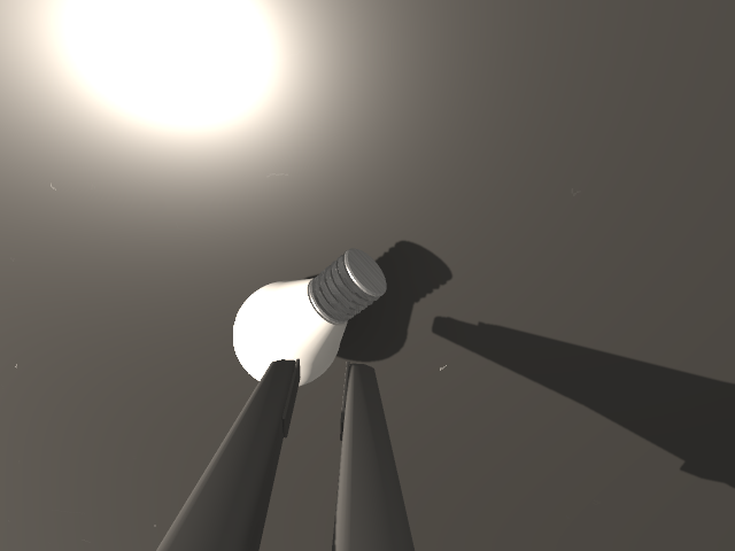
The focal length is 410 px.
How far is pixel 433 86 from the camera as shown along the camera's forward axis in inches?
4.30

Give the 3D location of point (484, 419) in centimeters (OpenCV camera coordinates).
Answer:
(4.3, 5.3, 15.2)

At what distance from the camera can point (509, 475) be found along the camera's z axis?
0.160m

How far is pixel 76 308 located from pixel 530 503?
212mm

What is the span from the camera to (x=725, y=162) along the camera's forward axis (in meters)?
0.099

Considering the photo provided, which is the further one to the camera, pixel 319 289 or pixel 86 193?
pixel 86 193

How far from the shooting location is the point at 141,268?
165 mm

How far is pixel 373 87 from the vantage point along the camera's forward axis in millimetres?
113

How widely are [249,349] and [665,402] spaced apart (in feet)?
0.427

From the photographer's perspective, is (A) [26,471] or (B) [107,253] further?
(A) [26,471]

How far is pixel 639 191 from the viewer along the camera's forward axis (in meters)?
0.107

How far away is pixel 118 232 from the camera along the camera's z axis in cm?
16.0

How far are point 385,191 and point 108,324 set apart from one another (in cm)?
14.4

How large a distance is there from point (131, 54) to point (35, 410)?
214 millimetres

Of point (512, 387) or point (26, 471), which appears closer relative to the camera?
point (512, 387)

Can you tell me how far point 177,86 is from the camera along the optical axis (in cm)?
12.8

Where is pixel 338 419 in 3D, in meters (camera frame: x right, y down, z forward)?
(-0.012, 0.060, 0.172)

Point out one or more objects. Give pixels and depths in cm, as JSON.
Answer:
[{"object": "bulb", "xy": [306, 316], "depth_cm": 11.9}]
